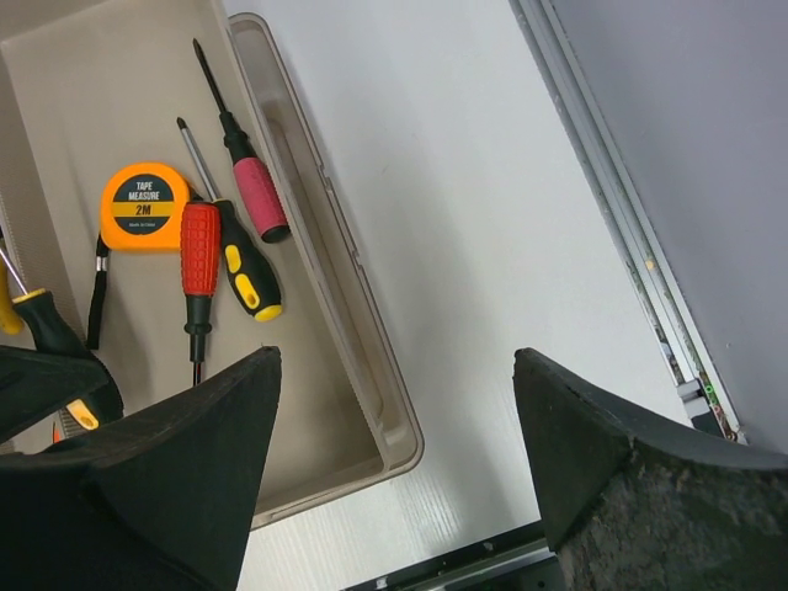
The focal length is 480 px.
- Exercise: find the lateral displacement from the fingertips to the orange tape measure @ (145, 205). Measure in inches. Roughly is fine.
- 6 in to the left
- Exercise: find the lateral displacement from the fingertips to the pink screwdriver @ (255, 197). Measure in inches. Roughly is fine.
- 3 in to the left
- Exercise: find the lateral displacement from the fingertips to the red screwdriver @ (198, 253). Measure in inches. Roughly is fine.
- 5 in to the left
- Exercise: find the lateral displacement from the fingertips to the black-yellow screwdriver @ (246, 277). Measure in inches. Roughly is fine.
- 4 in to the left
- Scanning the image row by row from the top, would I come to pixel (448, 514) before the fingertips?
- no
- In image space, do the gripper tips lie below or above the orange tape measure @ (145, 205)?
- below
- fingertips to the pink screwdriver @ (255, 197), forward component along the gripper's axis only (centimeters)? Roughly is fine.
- around 16 cm
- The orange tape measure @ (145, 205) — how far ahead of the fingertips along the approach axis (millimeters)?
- around 157 mm
